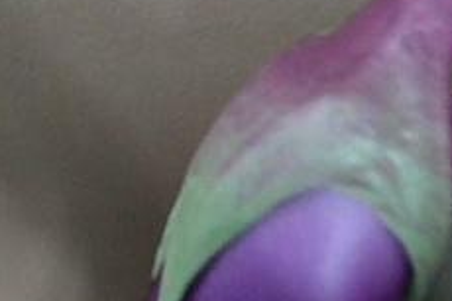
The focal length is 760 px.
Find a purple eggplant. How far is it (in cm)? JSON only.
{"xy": [303, 242], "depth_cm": 9.2}
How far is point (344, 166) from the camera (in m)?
0.091
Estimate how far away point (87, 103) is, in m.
0.132
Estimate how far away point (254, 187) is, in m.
0.095
